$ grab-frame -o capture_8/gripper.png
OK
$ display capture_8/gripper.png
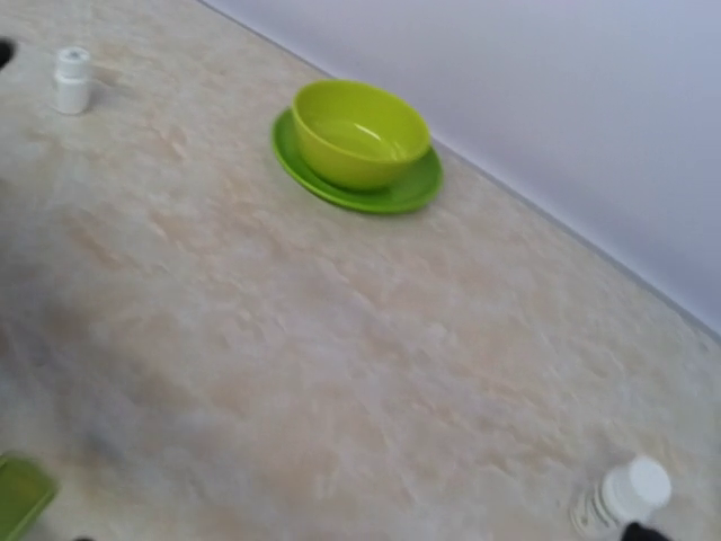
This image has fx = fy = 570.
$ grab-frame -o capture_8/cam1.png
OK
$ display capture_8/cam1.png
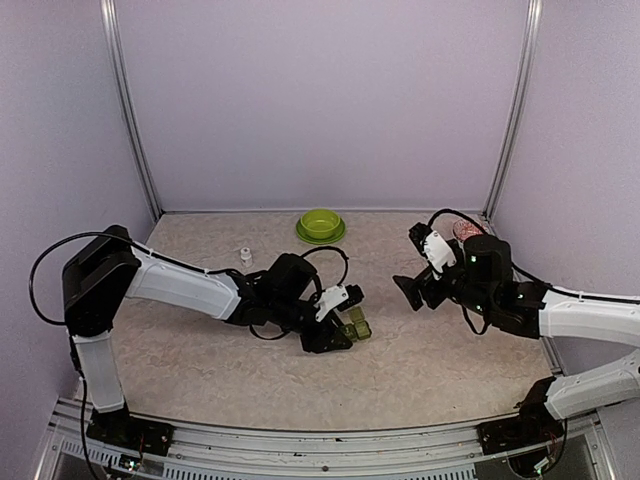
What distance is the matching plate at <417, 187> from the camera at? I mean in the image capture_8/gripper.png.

47.8 centimeters

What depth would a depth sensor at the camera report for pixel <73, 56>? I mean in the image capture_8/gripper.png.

41.4 centimeters

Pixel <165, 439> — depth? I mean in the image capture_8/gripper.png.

28.7 centimeters

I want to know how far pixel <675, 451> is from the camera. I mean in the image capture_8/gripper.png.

37.6 centimeters

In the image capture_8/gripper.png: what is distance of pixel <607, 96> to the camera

47.4 centimeters

